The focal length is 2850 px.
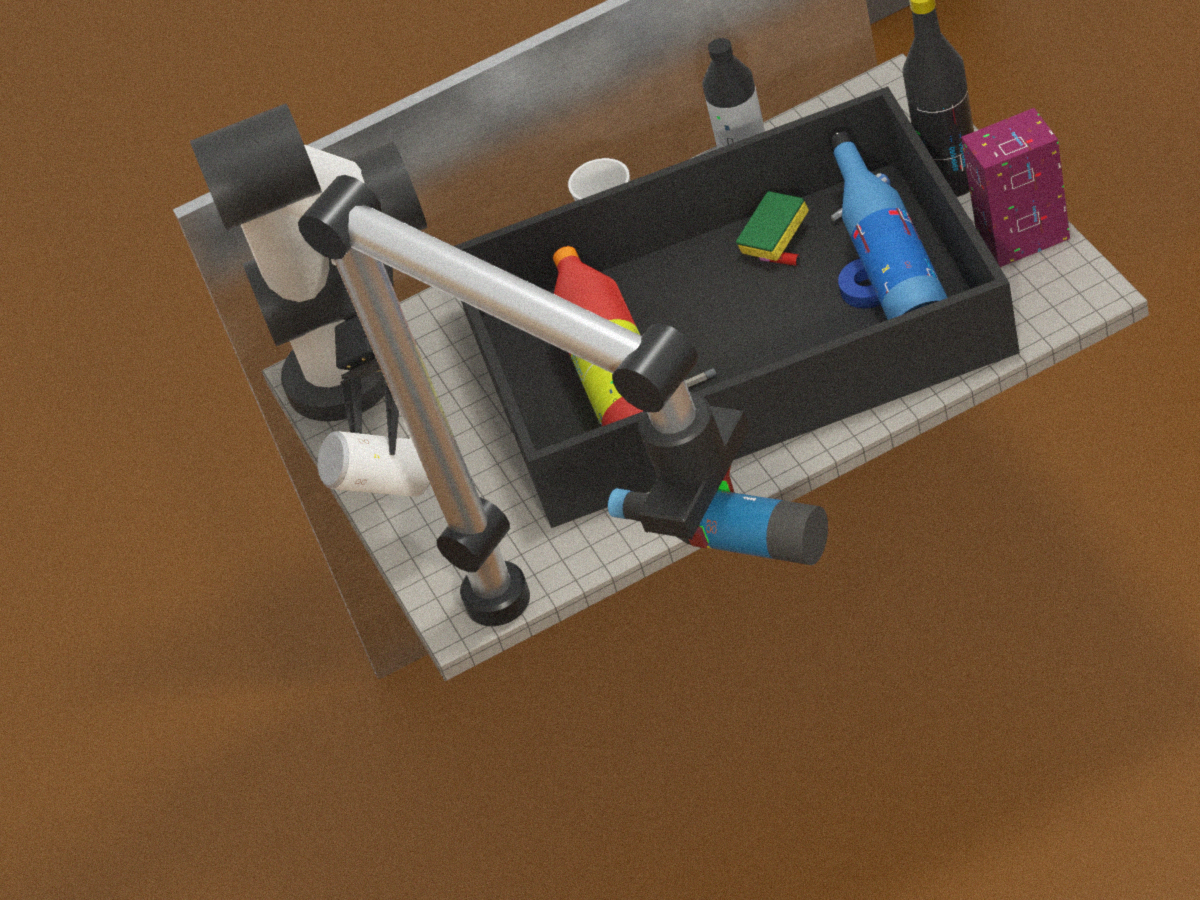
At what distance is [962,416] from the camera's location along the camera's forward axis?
174.15 inches

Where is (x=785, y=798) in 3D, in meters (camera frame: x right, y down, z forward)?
(0.261, 0.491, 4.011)

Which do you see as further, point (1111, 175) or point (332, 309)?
point (1111, 175)

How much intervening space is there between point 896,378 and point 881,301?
0.11m

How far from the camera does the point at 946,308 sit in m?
3.33

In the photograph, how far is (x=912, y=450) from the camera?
4.40 m

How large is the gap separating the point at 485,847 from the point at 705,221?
1.00 m

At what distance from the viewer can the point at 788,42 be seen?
3.89 metres

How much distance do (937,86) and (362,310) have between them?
89.6cm

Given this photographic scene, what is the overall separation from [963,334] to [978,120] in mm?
1576

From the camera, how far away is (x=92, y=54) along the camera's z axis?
5526mm

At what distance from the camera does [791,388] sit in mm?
3345

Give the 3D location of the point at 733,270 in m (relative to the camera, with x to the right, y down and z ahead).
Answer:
(0.169, -0.228, 3.612)

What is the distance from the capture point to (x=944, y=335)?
3359mm

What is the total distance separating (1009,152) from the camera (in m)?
3.41

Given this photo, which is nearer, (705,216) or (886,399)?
(886,399)

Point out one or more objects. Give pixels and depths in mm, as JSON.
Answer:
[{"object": "can", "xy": [371, 465], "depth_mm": 3252}, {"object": "bottle", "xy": [749, 525], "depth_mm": 2864}]
